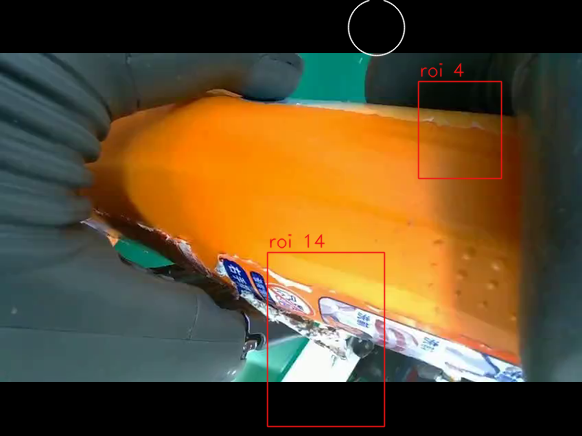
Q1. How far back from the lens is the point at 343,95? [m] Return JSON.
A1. {"value_m": 0.401}

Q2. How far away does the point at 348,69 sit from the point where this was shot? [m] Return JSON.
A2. {"value_m": 0.389}

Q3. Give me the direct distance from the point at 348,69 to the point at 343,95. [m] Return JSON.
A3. {"value_m": 0.032}

